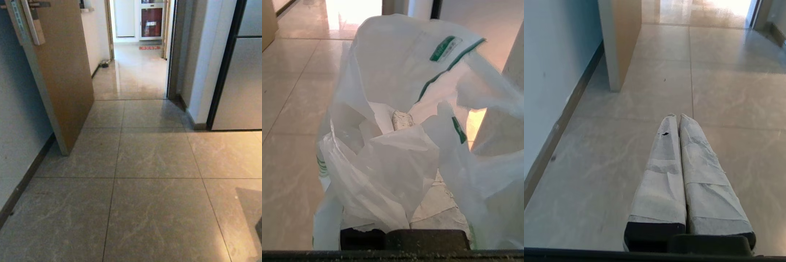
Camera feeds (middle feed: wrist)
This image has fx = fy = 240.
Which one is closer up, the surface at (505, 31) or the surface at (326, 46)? the surface at (505, 31)
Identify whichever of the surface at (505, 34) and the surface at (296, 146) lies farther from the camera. the surface at (505, 34)
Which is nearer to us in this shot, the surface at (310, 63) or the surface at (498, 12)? the surface at (498, 12)
